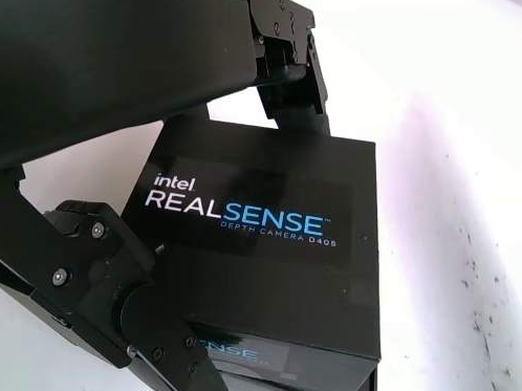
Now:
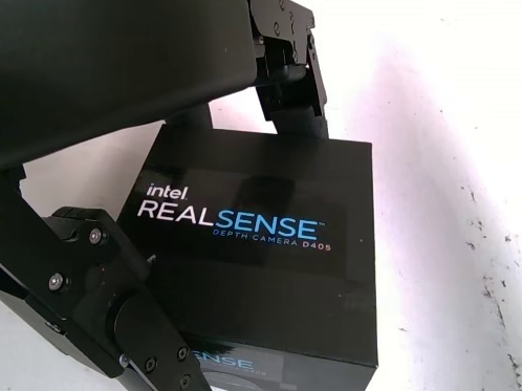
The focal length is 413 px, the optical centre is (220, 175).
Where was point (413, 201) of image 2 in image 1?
[418, 241]
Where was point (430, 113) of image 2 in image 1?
[436, 159]
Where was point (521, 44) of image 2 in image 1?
[520, 96]
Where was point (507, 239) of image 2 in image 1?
[496, 279]
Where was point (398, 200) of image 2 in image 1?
[406, 240]
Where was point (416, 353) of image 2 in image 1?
[416, 377]
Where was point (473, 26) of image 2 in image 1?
[478, 76]
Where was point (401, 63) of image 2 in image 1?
[414, 109]
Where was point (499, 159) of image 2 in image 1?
[494, 206]
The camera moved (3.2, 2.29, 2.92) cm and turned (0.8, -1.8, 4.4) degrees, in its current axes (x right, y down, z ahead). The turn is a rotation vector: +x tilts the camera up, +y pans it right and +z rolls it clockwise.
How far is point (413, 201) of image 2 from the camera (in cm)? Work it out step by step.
In image 1: (418, 241)
Lens distortion: small
Without the rotation = (418, 241) rotated by (-0.8, 1.8, -4.4) degrees = (439, 232)
Parallax in y = 232 - 201 = 31 px
Pixels from centre = 232 - 175 = 57 px
Depth = (focal length * move down - pixels from centre * move ahead) / parallax = (413 * 2.29 - 57 * 2.92) / 31 = (945.77 - 166.44) / 31 = 779.33 / 31 = 25.1 cm
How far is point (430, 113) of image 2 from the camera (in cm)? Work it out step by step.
In image 1: (436, 159)
Lens distortion: small
Without the rotation = (436, 159) rotated by (-0.8, 1.8, -4.4) degrees = (451, 147)
Parallax in y = 147 - 113 = 34 px
Pixels from centre = 147 - 175 = -28 px
Depth = (focal length * move down - pixels from centre * move ahead) / parallax = (413 * 2.29 - (-28) * 2.92) / 34 = (945.77 - (-81.76)) / 34 = 1027.53 / 34 = 30.2 cm
